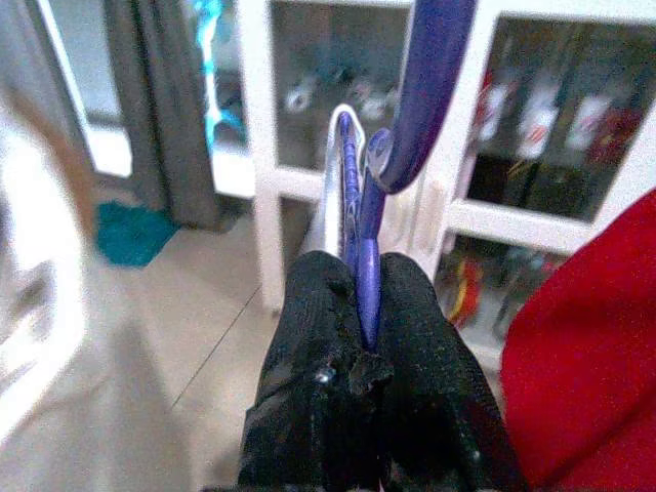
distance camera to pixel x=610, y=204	65.8cm.
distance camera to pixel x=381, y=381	6.1cm.
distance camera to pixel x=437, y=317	7.2cm.
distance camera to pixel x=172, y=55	102.8cm.
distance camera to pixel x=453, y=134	68.4cm.
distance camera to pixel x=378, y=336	7.2cm.
